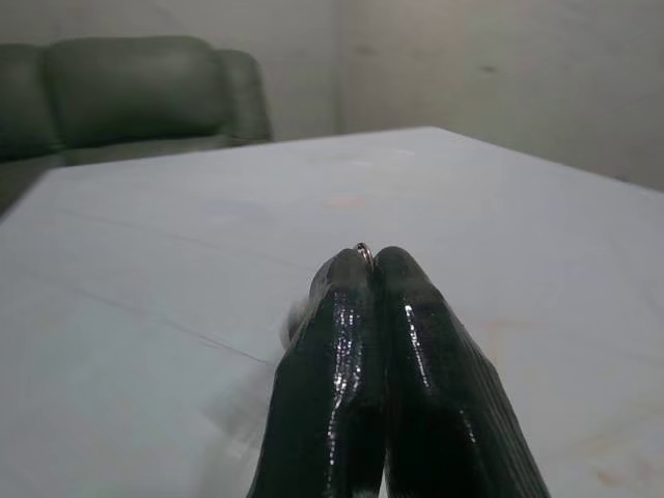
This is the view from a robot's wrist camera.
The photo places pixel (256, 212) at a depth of 0.47 m.
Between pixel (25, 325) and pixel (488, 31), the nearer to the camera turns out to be pixel (25, 325).
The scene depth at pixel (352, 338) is 0.07 m.
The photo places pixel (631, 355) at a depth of 0.24 m.
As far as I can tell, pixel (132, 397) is 0.22 m from the camera.
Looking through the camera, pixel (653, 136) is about 0.80 m away.
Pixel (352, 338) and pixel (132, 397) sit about 0.19 m from each other.
